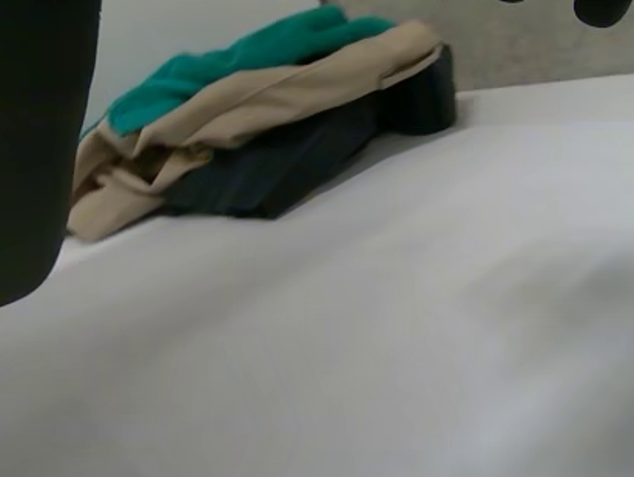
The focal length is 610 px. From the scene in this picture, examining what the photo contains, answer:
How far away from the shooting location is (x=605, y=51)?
57.0cm

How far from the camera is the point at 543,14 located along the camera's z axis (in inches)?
23.81

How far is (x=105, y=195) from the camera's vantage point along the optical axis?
491 mm

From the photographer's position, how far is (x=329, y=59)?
18.03 inches

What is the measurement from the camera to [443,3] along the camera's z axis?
2.275 ft

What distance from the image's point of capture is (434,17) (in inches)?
28.02

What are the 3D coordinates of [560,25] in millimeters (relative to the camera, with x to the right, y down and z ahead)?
(245, -214, 596)

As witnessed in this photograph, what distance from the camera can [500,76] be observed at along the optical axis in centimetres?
67.8

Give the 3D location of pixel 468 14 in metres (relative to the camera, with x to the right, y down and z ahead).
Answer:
(0.171, -0.253, 0.674)

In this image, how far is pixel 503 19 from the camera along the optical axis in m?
0.642

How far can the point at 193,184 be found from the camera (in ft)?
1.540

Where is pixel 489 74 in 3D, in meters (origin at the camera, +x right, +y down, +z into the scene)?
(0.198, -0.188, 0.687)
